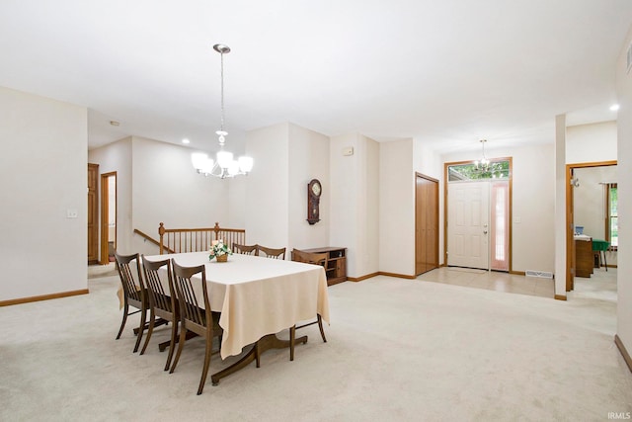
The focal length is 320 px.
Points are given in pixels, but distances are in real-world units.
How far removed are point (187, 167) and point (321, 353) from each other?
5920 millimetres

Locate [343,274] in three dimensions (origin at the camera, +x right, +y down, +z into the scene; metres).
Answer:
(0.50, 1.16, 5.84)

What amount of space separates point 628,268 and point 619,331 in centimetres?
75

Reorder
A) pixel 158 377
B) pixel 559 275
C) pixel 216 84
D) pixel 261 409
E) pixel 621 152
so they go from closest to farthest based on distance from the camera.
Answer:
1. pixel 261 409
2. pixel 158 377
3. pixel 621 152
4. pixel 216 84
5. pixel 559 275

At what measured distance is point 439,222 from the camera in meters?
7.50

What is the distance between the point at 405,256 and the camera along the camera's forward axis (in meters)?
6.25

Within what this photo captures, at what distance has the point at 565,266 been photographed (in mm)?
4566

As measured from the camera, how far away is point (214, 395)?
2.13m

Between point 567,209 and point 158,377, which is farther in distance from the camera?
point 567,209

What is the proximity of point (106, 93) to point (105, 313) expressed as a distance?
2.77 meters

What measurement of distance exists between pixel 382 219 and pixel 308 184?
189cm

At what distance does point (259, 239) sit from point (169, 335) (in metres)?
2.51

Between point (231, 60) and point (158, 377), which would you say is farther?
point (231, 60)

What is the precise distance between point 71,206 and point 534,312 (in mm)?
6464

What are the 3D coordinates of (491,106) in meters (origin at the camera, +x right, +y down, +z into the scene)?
(2.42, -1.44, 4.39)

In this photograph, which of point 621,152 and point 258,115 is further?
point 258,115

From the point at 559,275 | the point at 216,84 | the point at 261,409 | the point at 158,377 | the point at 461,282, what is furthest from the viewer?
the point at 461,282

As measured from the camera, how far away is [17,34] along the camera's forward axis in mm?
2764

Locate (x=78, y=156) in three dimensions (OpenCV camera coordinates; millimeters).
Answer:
(-3480, -796, 4664)

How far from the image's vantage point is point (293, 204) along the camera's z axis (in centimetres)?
531

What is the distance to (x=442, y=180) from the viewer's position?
24.9 feet

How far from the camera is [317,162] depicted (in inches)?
232

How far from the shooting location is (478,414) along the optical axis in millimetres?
1954
